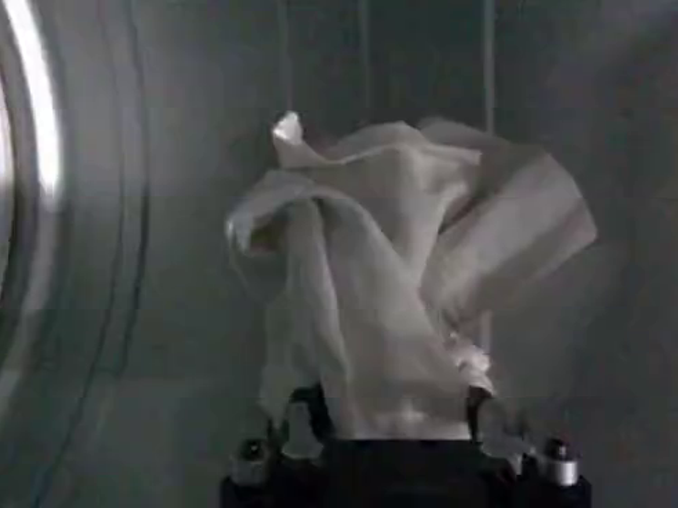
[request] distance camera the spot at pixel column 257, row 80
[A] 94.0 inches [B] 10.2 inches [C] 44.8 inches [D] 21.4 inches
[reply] [B] 10.2 inches
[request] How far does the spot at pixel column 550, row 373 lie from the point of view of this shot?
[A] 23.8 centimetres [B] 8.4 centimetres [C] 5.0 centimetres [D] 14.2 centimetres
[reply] [A] 23.8 centimetres
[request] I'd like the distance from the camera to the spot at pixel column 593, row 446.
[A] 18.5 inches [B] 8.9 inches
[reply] [B] 8.9 inches
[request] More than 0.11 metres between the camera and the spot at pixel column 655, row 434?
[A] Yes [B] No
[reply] [A] Yes
